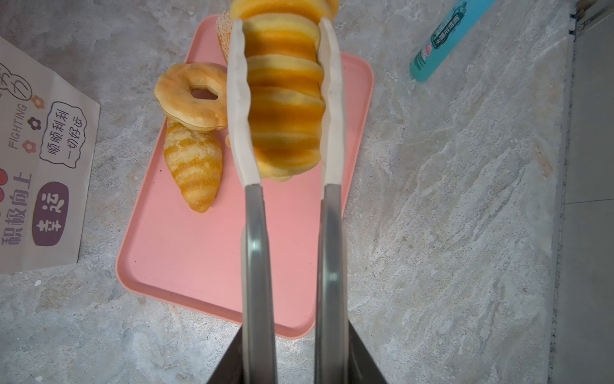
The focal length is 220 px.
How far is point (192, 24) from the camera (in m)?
0.328
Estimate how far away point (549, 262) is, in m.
0.312
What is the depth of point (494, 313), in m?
0.301
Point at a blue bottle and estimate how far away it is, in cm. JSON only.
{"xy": [468, 11], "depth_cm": 23.5}
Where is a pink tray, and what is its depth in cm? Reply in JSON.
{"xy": [180, 252], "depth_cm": 29.0}
